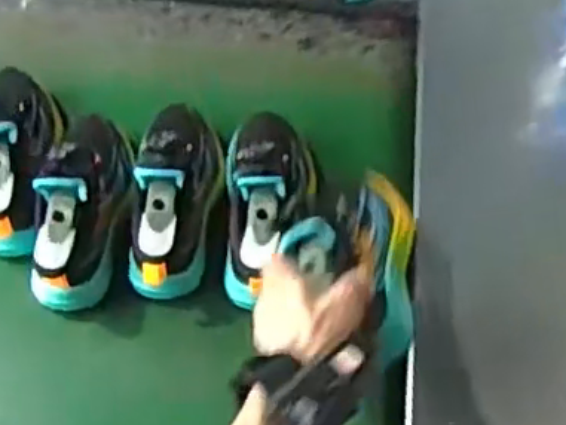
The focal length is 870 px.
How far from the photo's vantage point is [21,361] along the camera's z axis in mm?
780

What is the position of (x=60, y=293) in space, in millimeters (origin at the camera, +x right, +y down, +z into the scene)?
(-195, 71, 741)

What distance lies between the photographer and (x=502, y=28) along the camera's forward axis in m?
1.320

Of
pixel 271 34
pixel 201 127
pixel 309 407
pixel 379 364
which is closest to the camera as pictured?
pixel 309 407

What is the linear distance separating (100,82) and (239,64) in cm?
14.4

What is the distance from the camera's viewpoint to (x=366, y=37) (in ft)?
2.965

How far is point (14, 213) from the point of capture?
735 mm

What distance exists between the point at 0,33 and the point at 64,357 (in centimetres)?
34.6

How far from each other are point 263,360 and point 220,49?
1.569ft

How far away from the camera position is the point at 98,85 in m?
0.875

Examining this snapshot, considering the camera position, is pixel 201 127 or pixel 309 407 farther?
pixel 201 127

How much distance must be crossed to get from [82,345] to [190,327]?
10.5 centimetres

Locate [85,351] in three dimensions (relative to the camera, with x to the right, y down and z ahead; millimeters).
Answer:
(-179, 126, 767)

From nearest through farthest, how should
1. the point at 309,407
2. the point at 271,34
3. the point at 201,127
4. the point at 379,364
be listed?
1. the point at 309,407
2. the point at 379,364
3. the point at 201,127
4. the point at 271,34

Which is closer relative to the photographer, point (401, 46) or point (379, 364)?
point (379, 364)

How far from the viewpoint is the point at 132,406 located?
2.356ft

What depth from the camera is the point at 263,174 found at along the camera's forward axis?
0.712m

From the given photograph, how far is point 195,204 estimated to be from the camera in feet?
2.506

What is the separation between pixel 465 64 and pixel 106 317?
0.755m

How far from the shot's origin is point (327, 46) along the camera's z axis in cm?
91.1

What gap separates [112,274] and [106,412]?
126 mm

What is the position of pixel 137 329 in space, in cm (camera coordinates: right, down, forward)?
(-13.1, 10.4, 76.3)

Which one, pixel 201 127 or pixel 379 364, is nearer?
pixel 379 364
